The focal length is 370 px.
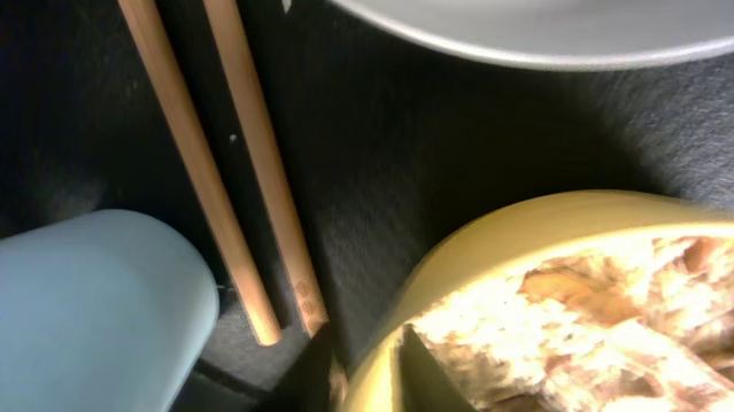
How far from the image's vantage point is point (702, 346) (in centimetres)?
9.3

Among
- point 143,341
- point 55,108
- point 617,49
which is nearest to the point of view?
point 617,49

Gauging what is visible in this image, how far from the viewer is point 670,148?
0.09 metres

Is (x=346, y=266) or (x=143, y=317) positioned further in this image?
(x=346, y=266)

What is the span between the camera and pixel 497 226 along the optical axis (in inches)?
3.57

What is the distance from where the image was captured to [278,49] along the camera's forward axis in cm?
9.6

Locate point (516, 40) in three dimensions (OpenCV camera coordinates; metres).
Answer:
(0.030, -0.034, 0.075)

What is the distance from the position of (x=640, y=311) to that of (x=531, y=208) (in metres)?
0.04

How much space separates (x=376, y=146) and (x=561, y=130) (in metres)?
0.05

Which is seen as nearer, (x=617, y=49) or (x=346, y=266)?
(x=617, y=49)

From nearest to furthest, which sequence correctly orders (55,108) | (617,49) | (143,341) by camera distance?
(617,49) < (143,341) < (55,108)

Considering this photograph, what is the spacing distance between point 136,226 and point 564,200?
12.3 centimetres

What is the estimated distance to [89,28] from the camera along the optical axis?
10.2 cm

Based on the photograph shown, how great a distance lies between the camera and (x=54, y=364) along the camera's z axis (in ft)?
0.24

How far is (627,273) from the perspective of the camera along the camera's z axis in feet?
0.30

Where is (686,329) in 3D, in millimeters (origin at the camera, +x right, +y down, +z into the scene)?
(79, 31, 93)

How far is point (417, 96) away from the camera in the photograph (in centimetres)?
9.5

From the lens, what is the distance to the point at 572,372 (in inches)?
3.90

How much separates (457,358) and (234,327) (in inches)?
3.22

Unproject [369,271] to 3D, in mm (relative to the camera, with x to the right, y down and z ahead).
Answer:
(1, 21, 118)

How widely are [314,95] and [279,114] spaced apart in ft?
0.04

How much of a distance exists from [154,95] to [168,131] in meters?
0.01

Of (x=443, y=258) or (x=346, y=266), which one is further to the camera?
(x=346, y=266)
